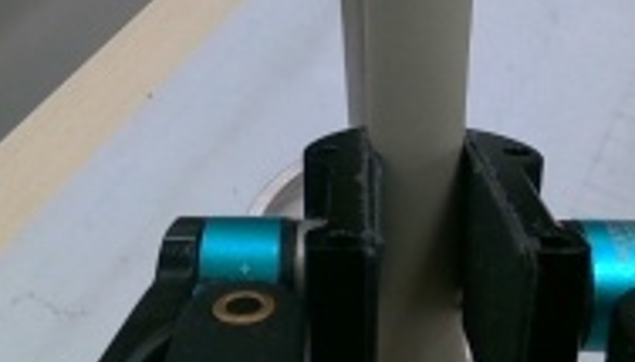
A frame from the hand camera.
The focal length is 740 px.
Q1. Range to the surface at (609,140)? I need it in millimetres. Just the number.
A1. 424

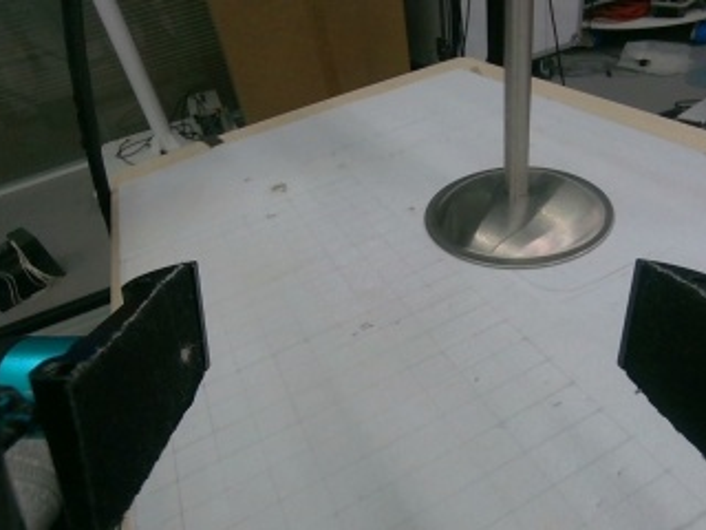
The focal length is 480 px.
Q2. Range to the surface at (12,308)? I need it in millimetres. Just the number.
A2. 1723

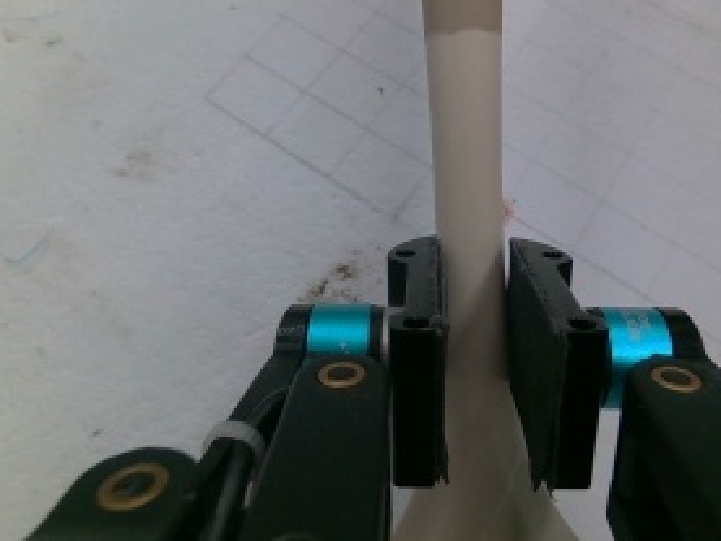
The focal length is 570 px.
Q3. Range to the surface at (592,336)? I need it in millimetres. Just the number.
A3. 72

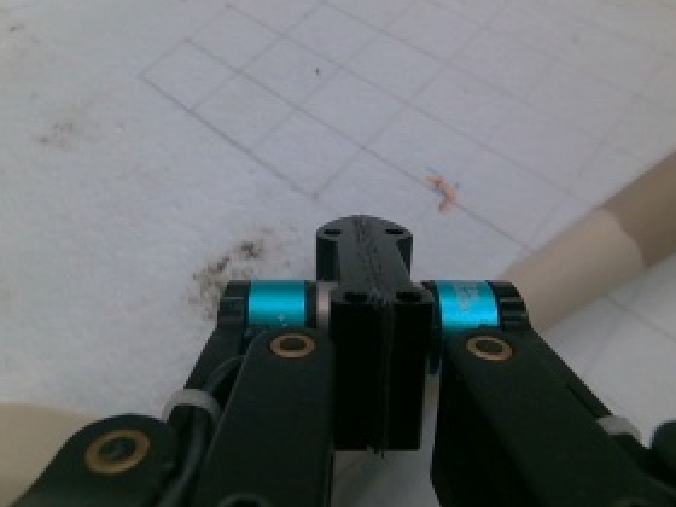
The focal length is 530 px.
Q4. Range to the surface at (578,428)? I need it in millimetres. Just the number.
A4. 56

